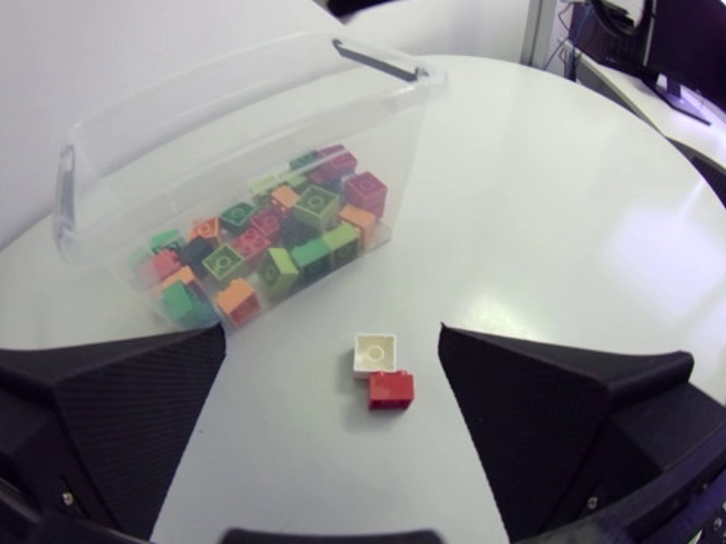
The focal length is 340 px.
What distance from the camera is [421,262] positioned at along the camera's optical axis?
33.9 cm

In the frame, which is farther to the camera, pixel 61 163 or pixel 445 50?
pixel 445 50

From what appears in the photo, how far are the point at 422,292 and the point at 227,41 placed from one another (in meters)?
0.511

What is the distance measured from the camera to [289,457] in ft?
0.753

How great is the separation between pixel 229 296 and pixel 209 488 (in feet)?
0.514

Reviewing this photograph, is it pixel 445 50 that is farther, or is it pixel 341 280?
pixel 445 50

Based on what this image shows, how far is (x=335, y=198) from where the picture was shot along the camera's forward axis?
0.814 ft

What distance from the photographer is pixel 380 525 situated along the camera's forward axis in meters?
0.199

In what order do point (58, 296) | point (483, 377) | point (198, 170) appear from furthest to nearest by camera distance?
point (58, 296)
point (198, 170)
point (483, 377)

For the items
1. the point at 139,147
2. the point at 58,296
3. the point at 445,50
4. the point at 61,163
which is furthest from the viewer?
the point at 445,50

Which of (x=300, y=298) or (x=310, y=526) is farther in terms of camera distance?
(x=300, y=298)

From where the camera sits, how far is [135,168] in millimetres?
260

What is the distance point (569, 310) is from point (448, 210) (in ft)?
0.580

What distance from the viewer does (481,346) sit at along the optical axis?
8.1cm

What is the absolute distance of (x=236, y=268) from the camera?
0.230 meters

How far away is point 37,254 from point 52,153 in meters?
0.165

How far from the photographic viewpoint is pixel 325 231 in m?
0.272

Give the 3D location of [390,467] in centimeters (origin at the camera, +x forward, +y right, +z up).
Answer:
(22.7, 2.4, -14.7)

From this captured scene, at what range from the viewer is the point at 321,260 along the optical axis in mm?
300

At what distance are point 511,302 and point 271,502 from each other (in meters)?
0.272

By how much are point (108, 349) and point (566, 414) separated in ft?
0.295

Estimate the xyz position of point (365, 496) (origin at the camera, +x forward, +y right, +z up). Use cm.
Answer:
(21.3, 0.6, -16.5)

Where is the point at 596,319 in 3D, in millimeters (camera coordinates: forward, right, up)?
(297, 245, -54)
